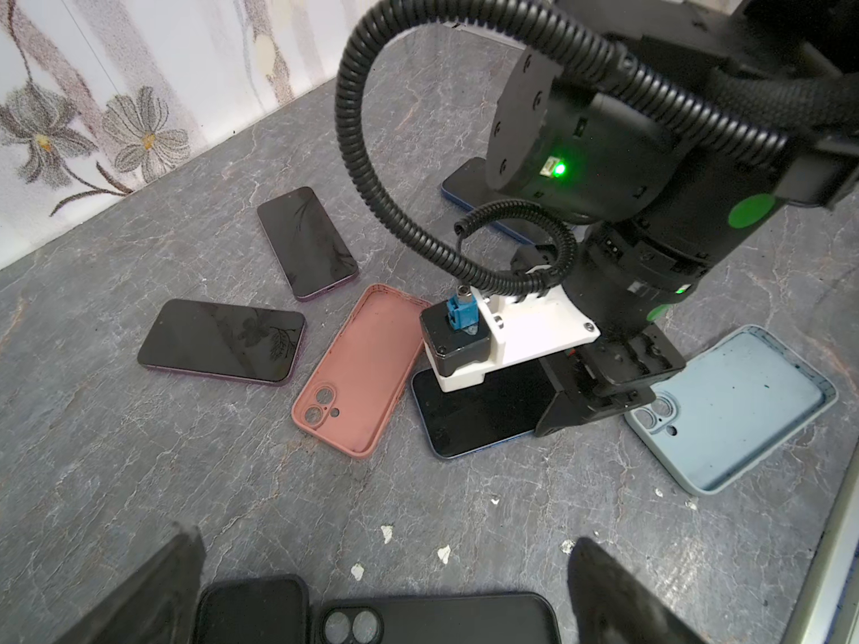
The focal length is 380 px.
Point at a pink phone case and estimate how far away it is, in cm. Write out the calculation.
Position in the image: (350, 397)
Edges: (325, 442), (407, 294)
Size in the image = √((407 - 325)² + (442 - 294)²) = 169 px
Actual size ≈ 15.0 cm
Depth = focal length × actual size / size in the image = 380 × 15.0 / 169 = 33.7 cm
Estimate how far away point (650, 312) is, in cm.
20.4
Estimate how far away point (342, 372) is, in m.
0.33
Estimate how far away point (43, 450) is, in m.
0.32
